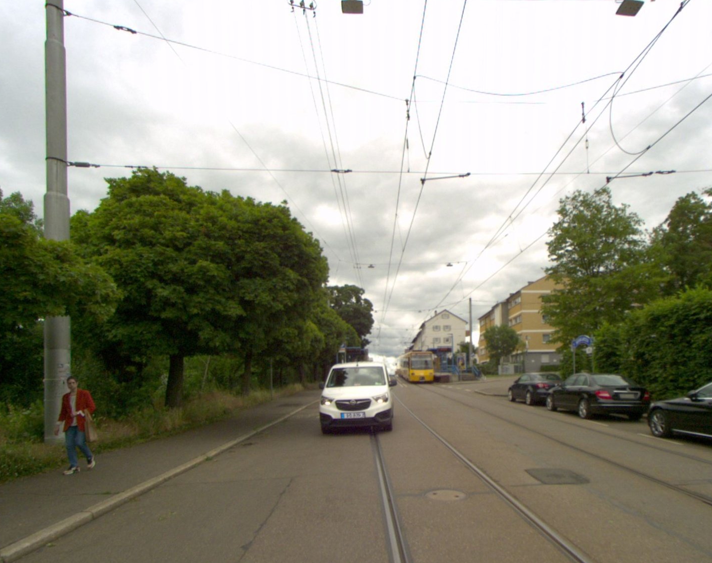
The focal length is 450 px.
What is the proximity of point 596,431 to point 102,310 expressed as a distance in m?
10.3

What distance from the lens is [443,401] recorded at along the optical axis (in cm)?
1979

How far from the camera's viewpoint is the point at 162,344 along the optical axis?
11193 mm

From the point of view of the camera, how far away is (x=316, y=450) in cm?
930

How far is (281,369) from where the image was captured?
96.8ft

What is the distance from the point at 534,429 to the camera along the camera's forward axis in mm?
10215

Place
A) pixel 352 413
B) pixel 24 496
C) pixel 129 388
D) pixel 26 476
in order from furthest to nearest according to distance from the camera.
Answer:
1. pixel 129 388
2. pixel 352 413
3. pixel 26 476
4. pixel 24 496

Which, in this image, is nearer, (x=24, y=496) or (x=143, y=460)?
(x=24, y=496)

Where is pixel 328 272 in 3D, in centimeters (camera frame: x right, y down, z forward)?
(-83, -23, 1590)

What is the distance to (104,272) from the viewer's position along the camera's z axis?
35.2 feet

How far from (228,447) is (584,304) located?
79.5 ft

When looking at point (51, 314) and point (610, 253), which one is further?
point (610, 253)

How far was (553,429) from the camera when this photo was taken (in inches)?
397

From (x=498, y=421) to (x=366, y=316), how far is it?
66.0m

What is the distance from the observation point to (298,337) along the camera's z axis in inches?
840

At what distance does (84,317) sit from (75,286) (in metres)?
0.93

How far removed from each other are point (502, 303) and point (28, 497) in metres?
67.5

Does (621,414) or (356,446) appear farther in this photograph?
(621,414)

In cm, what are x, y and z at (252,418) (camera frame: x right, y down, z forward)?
(-372, 503, 1645)

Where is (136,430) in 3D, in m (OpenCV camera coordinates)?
(-5.24, 3.62, 11.04)

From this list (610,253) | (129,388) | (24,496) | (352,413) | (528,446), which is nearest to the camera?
(24,496)

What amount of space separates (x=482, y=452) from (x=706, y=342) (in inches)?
380

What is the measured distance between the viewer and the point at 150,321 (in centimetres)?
1127
